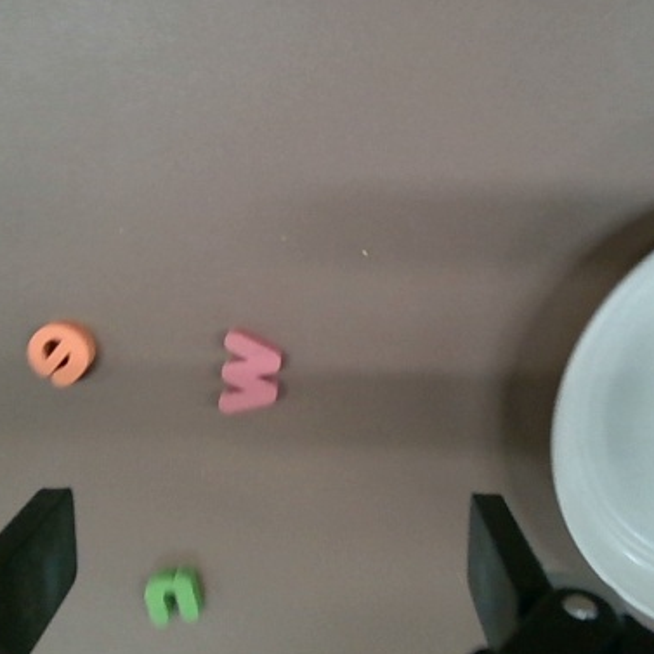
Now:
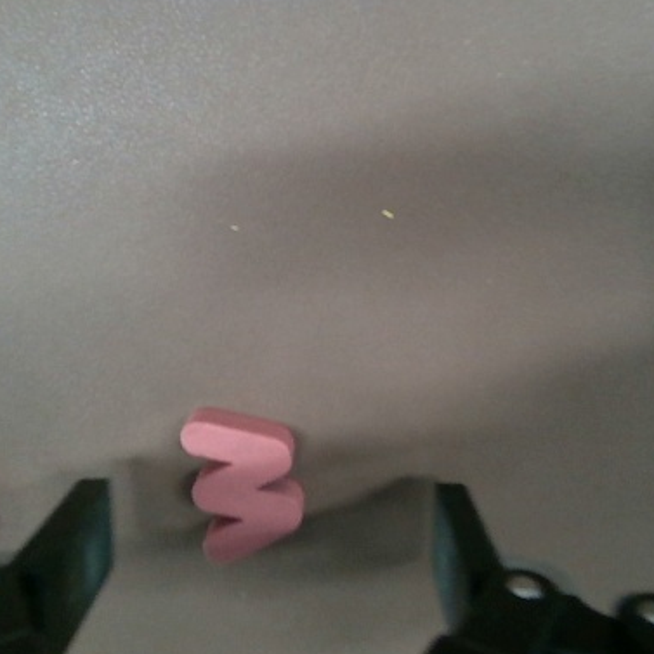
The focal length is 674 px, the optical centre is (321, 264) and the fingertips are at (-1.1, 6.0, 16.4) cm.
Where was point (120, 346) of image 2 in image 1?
[203, 282]
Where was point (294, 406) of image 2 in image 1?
[288, 338]
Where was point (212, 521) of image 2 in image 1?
[225, 388]
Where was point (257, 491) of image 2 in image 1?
[257, 377]
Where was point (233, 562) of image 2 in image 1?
[230, 414]
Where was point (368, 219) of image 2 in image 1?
[355, 252]
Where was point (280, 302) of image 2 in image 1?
[296, 282]
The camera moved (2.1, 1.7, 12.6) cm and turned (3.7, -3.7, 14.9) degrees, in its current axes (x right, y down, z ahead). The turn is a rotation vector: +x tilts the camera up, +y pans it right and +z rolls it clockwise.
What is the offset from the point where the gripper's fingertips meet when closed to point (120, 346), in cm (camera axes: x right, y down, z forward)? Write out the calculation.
Same point in image 1: (203, 282)
Lens distortion: small
Without the rotation = (203, 282) rotated by (-3.7, 3.7, -14.9) degrees = (261, 349)
Parallax in x = 261 - 120 = 141 px
Pixels from centre = 261 - 321 = -60 px
Depth = (focal length * move right - pixels from centre * move ahead) / parallax = (674 * 2.1 - (-60) * 12.6) / 141 = (1415.4 - (-756)) / 141 = 2171.4 / 141 = 15.4 cm
Right of the camera = (x - centre x) * depth / focal length = (120 - 321) * 15.4 / 674 = -4.6 cm
Down from the camera = (y - centre y) * depth / focal length = (346 - 264) * 15.4 / 674 = 1.9 cm
From the fingertips = (right, down, depth) - fingertips = (-4.6, 1.9, 15.4) - (-1.1, 6.0, 16.4) = (-3.5, -4.1, -1.0) cm
Between the fingers? no
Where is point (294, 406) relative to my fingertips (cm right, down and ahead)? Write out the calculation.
Same point in image 1: (288, 338)
Lens distortion: small
Without the rotation = (288, 338) rotated by (-3.7, 3.7, -14.9) degrees = (357, 382)
Parallax in x = 357 - 294 = 63 px
Pixels from centre = 357 - 321 = 36 px
Depth = (focal length * move right - pixels from centre * move ahead) / parallax = (674 * 2.1 - 36 * 12.6) / 63 = (1415.4 - 453.6) / 63 = 961.8 / 63 = 15.3 cm
Right of the camera = (x - centre x) * depth / focal length = (294 - 321) * 15.3 / 674 = -0.6 cm
Down from the camera = (y - centre y) * depth / focal length = (406 - 264) * 15.3 / 674 = 3.2 cm
From the fingertips = (right, down, depth) - fingertips = (-0.6, 3.2, 15.3) - (-1.1, 6.0, 16.4) = (0.5, -2.8, -1.1) cm
Between the fingers? no
